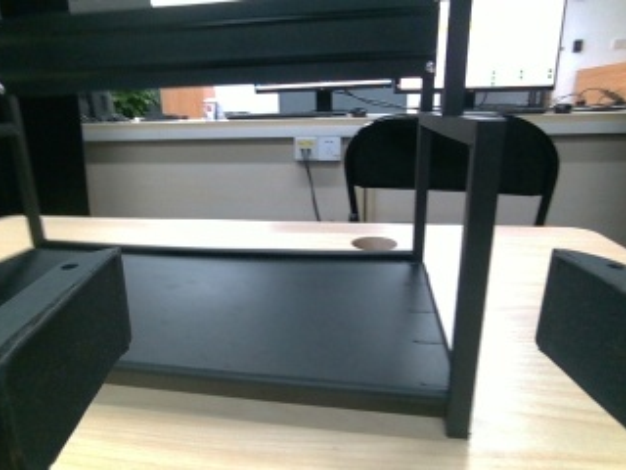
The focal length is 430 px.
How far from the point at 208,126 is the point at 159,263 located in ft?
4.375

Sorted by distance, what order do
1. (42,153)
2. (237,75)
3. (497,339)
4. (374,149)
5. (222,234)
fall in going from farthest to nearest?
(42,153) > (374,149) > (222,234) > (237,75) > (497,339)

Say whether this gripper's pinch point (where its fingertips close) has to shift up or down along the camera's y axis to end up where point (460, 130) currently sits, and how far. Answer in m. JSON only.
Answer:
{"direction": "up", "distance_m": 0.049}

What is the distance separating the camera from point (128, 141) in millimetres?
1653

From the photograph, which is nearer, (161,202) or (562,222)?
(562,222)

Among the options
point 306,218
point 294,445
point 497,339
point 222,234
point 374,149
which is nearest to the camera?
point 294,445

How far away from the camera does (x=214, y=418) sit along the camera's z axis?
0.663 feet

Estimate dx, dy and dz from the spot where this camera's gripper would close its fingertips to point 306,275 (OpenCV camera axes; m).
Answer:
(-0.009, 0.026, 0.231)

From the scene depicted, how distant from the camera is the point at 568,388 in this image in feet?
0.747

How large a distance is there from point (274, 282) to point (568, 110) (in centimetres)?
150.4

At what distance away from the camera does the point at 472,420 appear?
204mm

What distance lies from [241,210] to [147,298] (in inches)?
55.74

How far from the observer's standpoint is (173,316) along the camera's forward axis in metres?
0.275

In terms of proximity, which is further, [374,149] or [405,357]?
[374,149]

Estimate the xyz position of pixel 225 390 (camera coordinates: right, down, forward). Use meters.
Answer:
(-0.045, 0.080, 0.218)

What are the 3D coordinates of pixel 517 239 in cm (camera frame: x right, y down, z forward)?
(23.2, 0.5, 49.4)

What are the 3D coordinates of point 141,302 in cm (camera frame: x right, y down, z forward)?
(-12.0, 4.7, 29.4)

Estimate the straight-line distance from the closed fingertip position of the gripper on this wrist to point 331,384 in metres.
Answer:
0.104

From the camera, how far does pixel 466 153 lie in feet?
3.045

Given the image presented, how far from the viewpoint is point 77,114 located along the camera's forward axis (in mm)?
1391

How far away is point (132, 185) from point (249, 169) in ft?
1.632

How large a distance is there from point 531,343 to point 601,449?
0.090m

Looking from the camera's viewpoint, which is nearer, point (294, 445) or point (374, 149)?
point (294, 445)

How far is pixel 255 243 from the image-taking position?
0.467 m

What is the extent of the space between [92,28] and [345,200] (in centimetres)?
134.3

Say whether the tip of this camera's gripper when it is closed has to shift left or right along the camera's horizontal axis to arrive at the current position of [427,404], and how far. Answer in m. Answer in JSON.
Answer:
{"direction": "right", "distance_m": 0.050}

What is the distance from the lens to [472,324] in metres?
0.166
